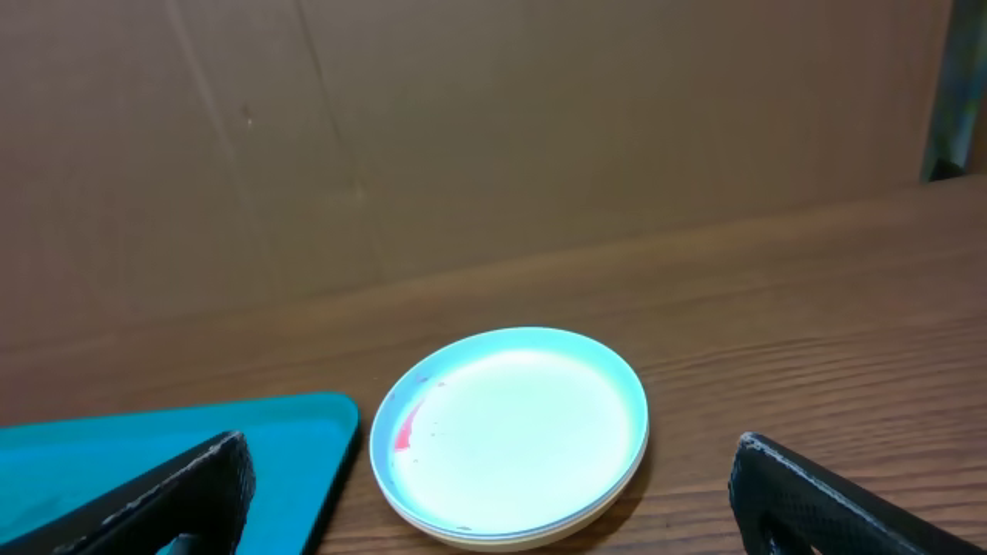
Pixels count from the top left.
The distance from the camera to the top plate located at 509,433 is 34.3 centimeters.
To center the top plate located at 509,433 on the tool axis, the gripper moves 1.3 centimeters right and 17.0 centimeters down.
